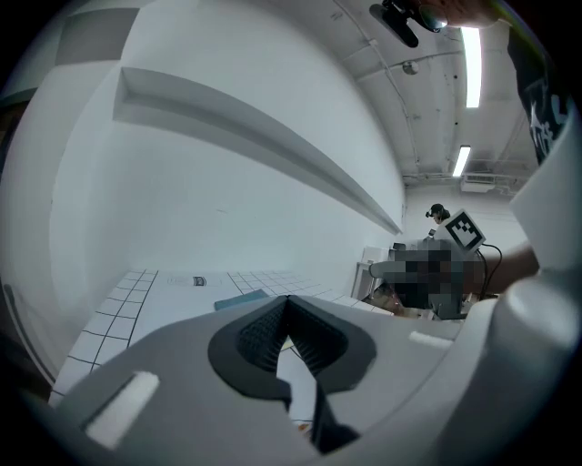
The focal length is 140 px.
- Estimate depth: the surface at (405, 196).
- 150.2in.
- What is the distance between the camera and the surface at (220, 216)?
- 22.3in.
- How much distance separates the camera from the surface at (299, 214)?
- 34.2in.
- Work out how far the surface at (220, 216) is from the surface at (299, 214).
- 18.8in.
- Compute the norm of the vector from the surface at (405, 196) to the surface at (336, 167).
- 185.4in.
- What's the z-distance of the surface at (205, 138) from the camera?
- 18.6in.
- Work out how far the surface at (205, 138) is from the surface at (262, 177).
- 12.9in.
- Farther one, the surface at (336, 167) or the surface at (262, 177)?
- The surface at (336, 167).
